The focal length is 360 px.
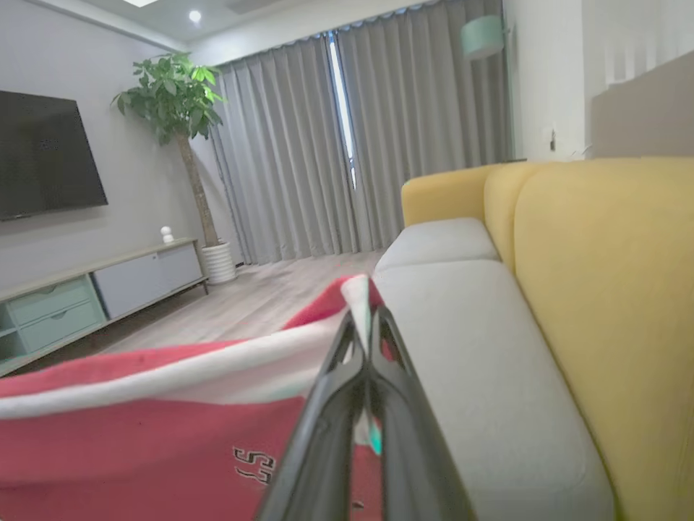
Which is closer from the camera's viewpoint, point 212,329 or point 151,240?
point 212,329

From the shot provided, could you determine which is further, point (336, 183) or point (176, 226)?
point (336, 183)

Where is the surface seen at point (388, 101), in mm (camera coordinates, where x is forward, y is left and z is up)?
(3399, -387, 1464)

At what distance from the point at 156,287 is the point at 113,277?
338 millimetres

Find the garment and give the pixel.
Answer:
(117, 442)

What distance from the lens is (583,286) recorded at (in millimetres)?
571

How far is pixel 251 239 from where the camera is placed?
13.461ft

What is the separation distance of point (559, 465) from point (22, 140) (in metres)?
2.97

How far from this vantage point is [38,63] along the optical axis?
7.848ft

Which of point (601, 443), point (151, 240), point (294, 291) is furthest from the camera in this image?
point (151, 240)

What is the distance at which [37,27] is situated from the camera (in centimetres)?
240.8

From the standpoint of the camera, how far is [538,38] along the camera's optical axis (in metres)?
1.93

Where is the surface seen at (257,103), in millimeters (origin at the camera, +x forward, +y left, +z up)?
(3743, 893, 1573)

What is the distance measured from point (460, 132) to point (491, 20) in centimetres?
88.6

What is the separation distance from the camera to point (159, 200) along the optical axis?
125.32 inches

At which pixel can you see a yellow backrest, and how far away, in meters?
(661, 303), 0.353 meters

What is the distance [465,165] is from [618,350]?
3.15 meters

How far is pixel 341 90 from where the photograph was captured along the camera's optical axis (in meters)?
3.49

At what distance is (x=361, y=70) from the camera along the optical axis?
3405 millimetres
